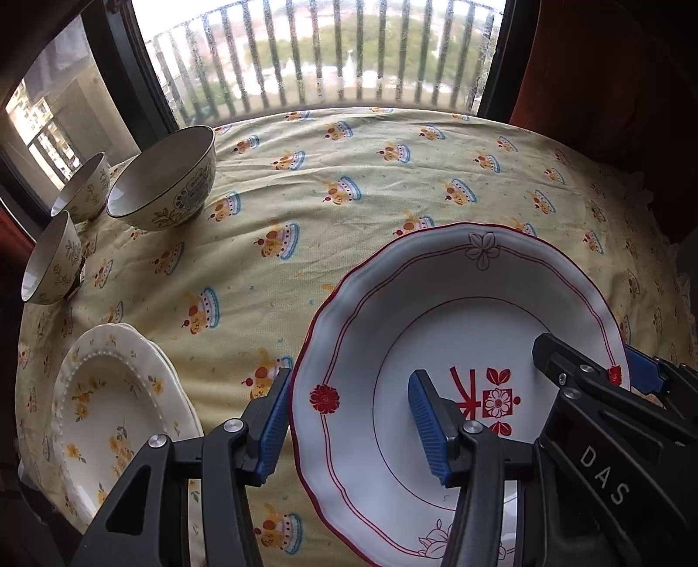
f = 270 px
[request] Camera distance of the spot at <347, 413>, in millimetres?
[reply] I'd estimate 109 millimetres.
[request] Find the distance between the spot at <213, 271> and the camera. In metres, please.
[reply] Depth: 0.207 metres.
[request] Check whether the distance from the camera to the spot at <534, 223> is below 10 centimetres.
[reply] No.
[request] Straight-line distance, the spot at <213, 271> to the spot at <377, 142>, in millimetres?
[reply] Estimated: 229 millimetres.
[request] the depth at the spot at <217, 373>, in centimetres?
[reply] 17.5 centimetres, roughly.
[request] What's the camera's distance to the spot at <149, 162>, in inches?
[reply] It's roughly 7.9 inches from the lens.
